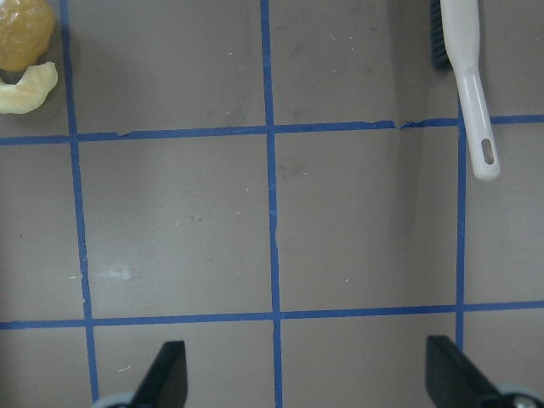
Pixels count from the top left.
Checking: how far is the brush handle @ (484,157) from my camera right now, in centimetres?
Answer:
41cm from the camera.
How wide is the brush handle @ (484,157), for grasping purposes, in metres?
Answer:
I'd say 0.02m.
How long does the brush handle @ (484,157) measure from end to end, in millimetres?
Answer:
It's about 121mm long.
